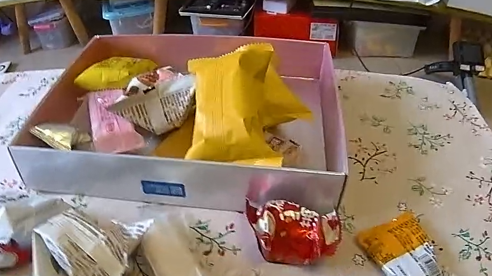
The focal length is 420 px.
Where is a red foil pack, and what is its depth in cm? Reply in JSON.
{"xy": [298, 231], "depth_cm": 25.6}
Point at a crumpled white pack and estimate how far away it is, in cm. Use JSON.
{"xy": [88, 254], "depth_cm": 22.9}
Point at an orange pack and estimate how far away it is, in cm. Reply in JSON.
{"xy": [407, 254], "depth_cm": 24.9}
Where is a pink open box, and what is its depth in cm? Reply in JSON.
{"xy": [177, 184], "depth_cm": 29.3}
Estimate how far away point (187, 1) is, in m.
1.067
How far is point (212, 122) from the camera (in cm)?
28.7
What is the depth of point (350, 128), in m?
0.362
